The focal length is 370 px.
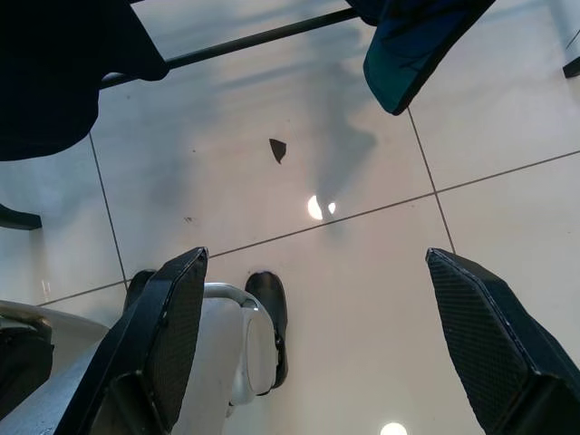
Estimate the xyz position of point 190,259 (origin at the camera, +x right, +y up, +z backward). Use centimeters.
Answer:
(-2.7, -1.3, -9.9)

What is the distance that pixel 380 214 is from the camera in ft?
2.139

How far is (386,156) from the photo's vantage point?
664mm

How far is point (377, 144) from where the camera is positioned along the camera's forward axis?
0.667 metres

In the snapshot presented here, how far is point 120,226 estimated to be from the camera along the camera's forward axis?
64.8 cm

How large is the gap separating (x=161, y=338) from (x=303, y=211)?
0.573m

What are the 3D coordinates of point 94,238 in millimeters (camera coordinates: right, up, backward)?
(-353, -48, -652)

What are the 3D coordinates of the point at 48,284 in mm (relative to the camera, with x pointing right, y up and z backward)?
(-428, -126, -639)

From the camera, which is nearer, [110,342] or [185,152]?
[110,342]

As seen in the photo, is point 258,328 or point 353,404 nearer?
point 258,328

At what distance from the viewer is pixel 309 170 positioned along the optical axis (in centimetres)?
66.0

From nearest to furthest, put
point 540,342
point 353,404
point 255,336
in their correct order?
point 540,342
point 255,336
point 353,404

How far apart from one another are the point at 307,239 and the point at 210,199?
0.187 m

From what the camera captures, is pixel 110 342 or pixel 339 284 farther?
pixel 339 284

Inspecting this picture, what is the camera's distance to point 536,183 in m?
0.648

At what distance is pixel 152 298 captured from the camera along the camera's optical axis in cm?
8.0

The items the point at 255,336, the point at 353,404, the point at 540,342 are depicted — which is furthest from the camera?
the point at 353,404

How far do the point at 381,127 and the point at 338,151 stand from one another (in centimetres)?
9.1

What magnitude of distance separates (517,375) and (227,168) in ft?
2.043

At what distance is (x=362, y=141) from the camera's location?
2.190 ft

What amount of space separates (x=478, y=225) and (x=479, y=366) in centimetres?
62.6

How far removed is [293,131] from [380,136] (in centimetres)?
15.9

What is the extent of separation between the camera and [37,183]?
662mm
